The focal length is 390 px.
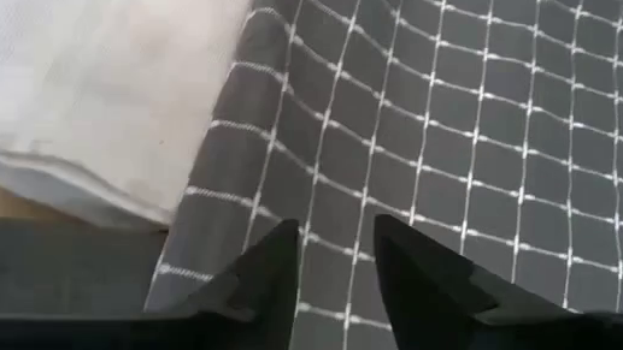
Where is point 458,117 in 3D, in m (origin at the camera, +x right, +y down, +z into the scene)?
(0.093, -0.037, 0.246)

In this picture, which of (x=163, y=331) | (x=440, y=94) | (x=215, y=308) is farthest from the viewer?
(x=440, y=94)

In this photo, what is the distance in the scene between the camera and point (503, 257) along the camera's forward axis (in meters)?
0.228

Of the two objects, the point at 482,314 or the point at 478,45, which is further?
the point at 478,45

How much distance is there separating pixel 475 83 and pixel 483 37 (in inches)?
1.44

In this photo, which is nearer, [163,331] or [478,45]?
[163,331]

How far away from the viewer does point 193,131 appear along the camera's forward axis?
7.82 inches

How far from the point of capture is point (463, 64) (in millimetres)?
258

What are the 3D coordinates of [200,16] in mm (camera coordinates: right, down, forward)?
(-62, -90, 216)

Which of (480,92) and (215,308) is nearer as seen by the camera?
(215,308)

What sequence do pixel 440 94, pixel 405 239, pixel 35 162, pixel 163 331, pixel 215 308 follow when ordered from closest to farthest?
pixel 163 331
pixel 215 308
pixel 405 239
pixel 35 162
pixel 440 94

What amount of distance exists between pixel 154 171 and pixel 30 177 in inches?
2.31

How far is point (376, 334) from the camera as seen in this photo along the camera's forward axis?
0.662 feet

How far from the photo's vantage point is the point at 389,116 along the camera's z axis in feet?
0.779

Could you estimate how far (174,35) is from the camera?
0.210 metres

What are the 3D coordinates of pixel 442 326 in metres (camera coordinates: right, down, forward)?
(0.023, 0.026, 0.068)

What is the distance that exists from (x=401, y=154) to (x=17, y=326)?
0.216 metres

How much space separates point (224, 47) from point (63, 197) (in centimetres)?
11.4

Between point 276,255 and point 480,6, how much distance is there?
0.266 m

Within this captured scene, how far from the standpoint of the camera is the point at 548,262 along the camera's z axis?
0.233m

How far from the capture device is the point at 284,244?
0.280ft

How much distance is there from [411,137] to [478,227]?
66mm

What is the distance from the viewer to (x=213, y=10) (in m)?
0.219
